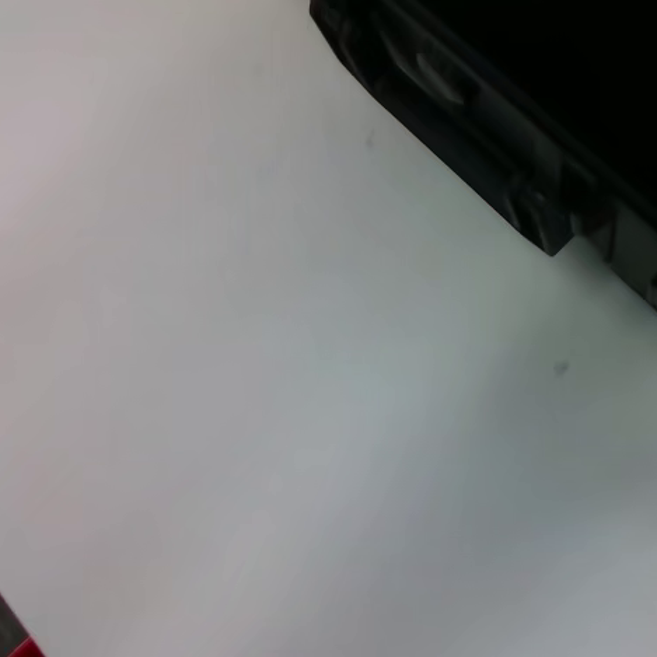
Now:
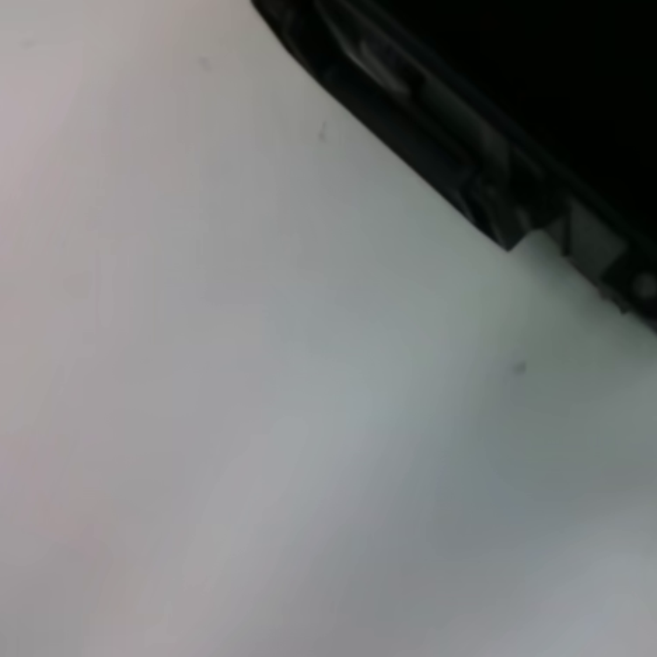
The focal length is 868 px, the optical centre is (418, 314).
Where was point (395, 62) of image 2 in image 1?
[451, 74]
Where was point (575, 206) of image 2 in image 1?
[623, 214]
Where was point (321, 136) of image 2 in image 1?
[368, 144]
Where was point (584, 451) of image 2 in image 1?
[623, 452]
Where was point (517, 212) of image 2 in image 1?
[570, 219]
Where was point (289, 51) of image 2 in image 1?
[341, 61]
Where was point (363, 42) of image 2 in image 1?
[419, 54]
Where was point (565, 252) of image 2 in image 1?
[607, 258]
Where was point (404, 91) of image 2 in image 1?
[458, 102]
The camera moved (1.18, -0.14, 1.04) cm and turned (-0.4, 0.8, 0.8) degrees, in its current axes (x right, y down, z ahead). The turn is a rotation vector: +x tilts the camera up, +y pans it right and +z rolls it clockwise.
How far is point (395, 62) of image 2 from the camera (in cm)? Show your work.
Same point in image 1: (451, 74)
Lens distortion: small
With the camera's turn undone = (451, 74) rotated by (0.4, -0.8, -0.8) degrees = (436, 67)
Parallax in x = 436 − 395 = 41 px
Pixels from centre = 436 − 418 = 18 px
Depth = (focal length × move right − pixels from centre × move ahead) / parallax = (868 × 1.18 − 18 × 1.04) / 41 = (1024.24 − 18.72) / 41 = 1005.52 / 41 = 24.5 cm
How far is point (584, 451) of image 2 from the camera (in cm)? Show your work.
Same point in image 1: (623, 452)
Lens distortion: small
With the camera's turn undone = (623, 452) rotated by (0.4, -0.8, -0.8) degrees = (612, 443)
Parallax in x = 612 − 584 = 28 px
Pixels from centre = 612 − 418 = 194 px
Depth = (focal length × move right − pixels from centre × move ahead) / parallax = (868 × 1.18 − 194 × 1.04) / 28 = (1024.24 − 201.76) / 28 = 822.48 / 28 = 29.4 cm
